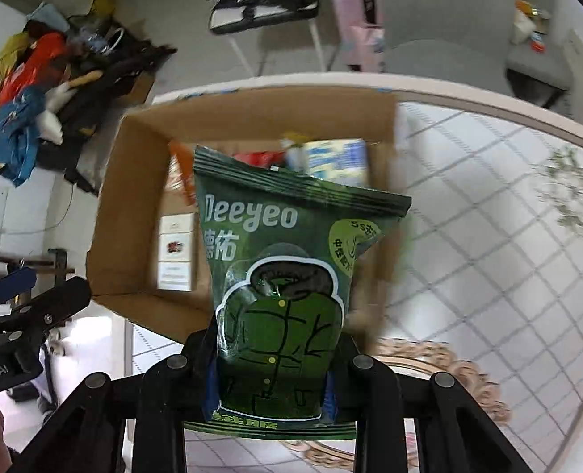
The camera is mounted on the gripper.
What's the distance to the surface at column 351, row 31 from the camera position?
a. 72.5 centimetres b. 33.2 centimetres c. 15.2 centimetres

a.

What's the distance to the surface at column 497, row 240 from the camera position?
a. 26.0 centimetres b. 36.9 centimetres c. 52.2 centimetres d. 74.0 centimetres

a.

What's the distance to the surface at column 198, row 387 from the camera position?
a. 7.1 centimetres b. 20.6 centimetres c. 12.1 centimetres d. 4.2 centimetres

a.

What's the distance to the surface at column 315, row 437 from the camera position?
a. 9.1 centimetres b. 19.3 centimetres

a.

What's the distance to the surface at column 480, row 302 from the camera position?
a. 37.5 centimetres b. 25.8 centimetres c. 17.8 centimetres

b.

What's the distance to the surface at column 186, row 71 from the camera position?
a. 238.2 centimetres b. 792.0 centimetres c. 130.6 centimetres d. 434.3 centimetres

c.

